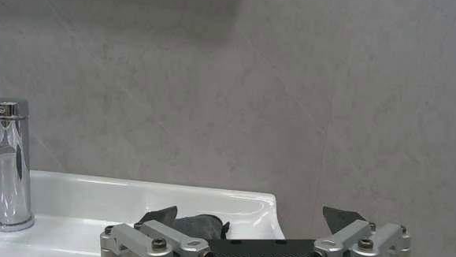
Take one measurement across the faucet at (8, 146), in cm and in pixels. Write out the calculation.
Actual size: about 19.1 cm
Endpoints: (6, 99), (13, 231)
Size in pixels = sqrt((13 - 6)^2 + (231 - 99)^2) = 132 px
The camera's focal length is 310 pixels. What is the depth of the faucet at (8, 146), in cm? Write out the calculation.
Distance from the camera = focal length * actual size / size in pixels = 310 * 19.1 / 132 = 44.9 cm
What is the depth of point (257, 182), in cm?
54.6
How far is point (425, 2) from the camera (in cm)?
51.9
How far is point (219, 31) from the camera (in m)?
0.501
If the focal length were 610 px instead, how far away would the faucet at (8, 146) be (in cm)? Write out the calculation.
Distance from the camera = focal length * actual size / size in pixels = 610 * 19.1 / 132 = 88.3 cm
